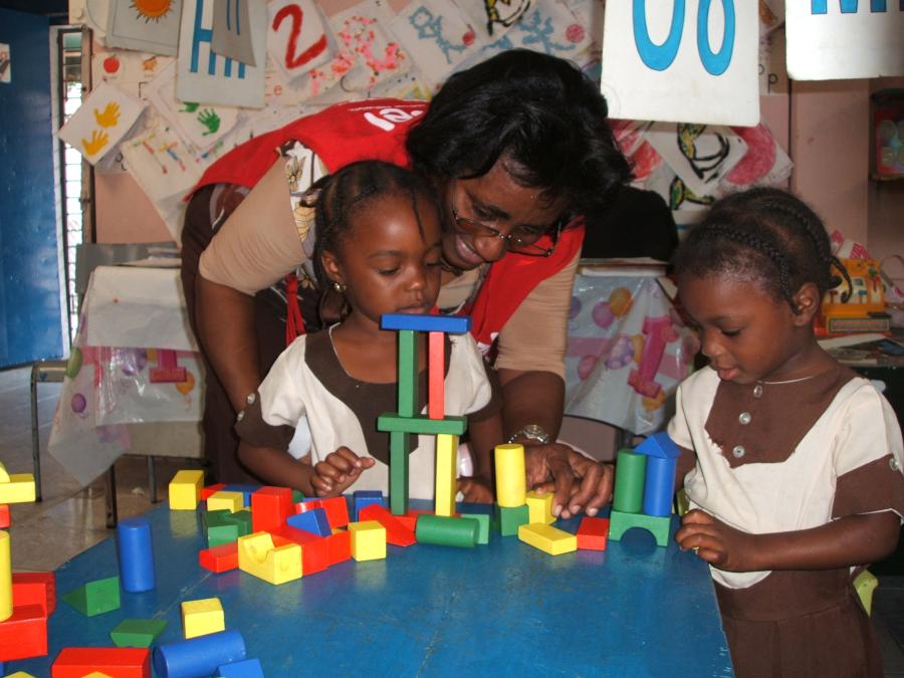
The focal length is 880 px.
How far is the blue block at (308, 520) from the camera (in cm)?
104.3
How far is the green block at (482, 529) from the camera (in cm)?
106.2
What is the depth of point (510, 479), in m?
1.102
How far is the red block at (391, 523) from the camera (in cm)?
106.2
